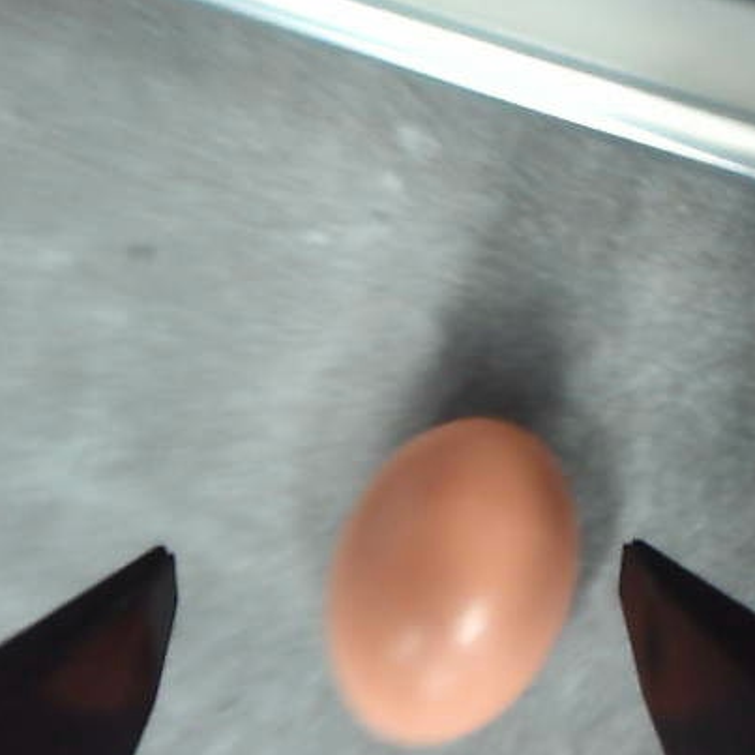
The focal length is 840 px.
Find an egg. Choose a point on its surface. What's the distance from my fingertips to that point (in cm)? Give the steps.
Where the fingertips would meet: pixel (403, 571), depth ≈ 12.3 cm
Egg: pixel (454, 562), depth ≈ 14.1 cm
Forward = object depth - fingertip depth = 14.1 - 12.3 = 1.8 cm
Right of the fingertips ≈ 0.9 cm
Down from the fingertips ≈ 0.3 cm
Total distance = √(forward² + right² + down²) = √(1.8² + 0.9² + 0.3²) = 2.0 cm
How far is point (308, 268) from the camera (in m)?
0.19
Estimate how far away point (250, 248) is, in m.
0.20
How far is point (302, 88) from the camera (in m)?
0.20
